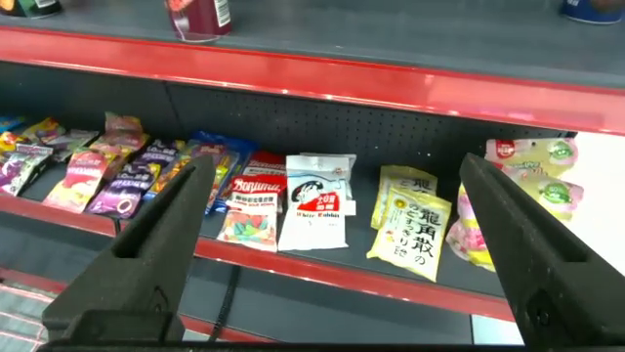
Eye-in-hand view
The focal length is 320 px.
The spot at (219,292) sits 101.3 centimetres from the camera.
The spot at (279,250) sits 64.4 centimetres from the camera.
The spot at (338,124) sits 75.5 centimetres from the camera.
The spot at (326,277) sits 63.6 centimetres from the camera.
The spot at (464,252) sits 62.9 centimetres from the camera.
